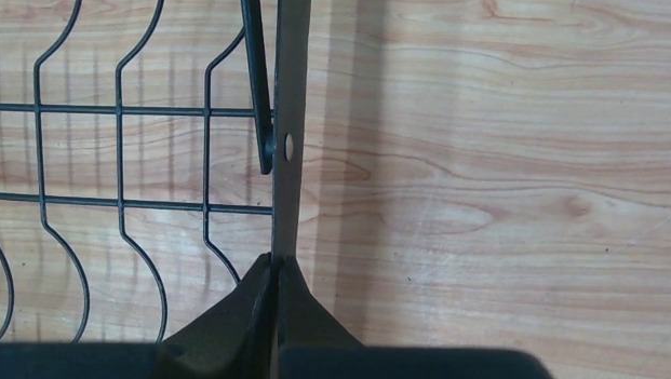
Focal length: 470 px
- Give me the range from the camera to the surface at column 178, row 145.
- 0.199 metres.
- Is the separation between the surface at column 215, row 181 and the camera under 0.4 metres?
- Yes.
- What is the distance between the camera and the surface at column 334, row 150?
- 0.193 metres.
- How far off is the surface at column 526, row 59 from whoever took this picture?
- 0.183 metres.
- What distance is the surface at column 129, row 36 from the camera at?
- 0.194 metres.
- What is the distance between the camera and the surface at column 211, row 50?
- 0.192 metres.
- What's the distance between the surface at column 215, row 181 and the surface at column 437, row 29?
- 0.109 metres.
